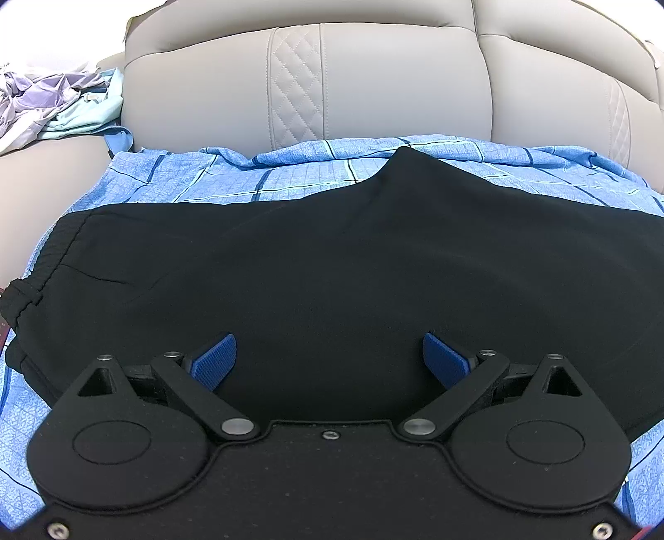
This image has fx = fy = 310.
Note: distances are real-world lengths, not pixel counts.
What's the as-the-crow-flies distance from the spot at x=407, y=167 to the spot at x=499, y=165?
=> Around 23.0 cm.
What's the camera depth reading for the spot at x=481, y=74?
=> Around 41.8 cm.
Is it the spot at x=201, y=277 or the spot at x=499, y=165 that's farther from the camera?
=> The spot at x=499, y=165.
